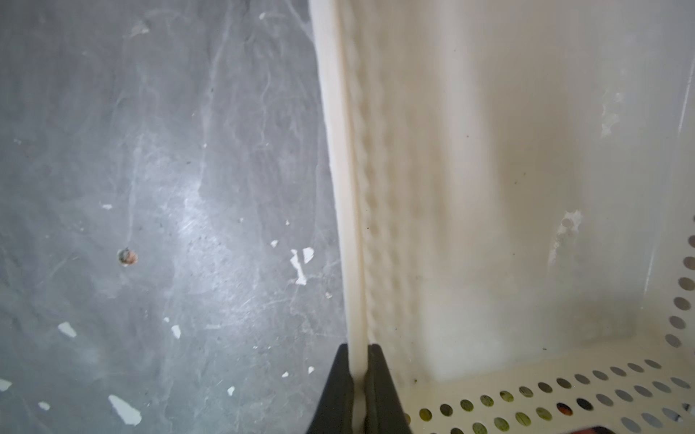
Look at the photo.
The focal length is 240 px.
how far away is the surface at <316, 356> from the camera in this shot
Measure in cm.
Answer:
17.3 cm
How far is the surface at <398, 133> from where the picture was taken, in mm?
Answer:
143 mm
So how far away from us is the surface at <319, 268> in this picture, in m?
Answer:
0.159 m
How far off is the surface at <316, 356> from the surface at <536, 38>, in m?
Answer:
0.230 m
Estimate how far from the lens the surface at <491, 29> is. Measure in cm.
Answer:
13.4 cm
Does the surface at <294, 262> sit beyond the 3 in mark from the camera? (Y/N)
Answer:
Y
